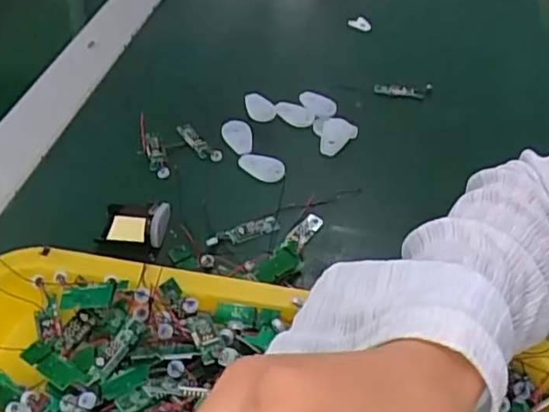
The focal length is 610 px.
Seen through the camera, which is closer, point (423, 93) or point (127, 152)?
point (127, 152)

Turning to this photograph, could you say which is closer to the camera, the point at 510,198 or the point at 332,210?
the point at 510,198

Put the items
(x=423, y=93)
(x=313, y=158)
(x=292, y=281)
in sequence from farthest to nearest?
1. (x=423, y=93)
2. (x=313, y=158)
3. (x=292, y=281)

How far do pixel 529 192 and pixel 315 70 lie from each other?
1.549 ft

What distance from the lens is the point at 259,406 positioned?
0.527ft

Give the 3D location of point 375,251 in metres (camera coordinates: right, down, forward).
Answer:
(0.069, 0.031, 0.416)

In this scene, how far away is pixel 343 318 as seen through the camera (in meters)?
0.262

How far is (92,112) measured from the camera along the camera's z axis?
1.607 feet

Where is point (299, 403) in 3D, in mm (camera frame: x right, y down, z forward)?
(6, 51, 160)

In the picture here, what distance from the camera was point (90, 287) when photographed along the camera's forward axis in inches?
13.32

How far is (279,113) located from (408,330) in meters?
0.318

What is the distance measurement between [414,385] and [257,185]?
283 millimetres

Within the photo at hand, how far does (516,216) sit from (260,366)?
187mm

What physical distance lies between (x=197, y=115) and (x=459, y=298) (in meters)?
0.539

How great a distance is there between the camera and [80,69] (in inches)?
21.76

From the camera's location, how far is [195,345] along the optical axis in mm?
313

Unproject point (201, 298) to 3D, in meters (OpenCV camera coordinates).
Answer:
(-0.040, 0.051, 0.341)

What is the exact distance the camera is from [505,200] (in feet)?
1.028

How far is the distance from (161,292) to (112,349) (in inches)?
1.62

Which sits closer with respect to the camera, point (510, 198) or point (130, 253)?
point (510, 198)

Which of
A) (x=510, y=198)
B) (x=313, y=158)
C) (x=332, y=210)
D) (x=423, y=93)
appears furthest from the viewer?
(x=423, y=93)

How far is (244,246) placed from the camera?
41.3 centimetres

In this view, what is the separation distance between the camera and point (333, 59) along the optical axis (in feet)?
2.451
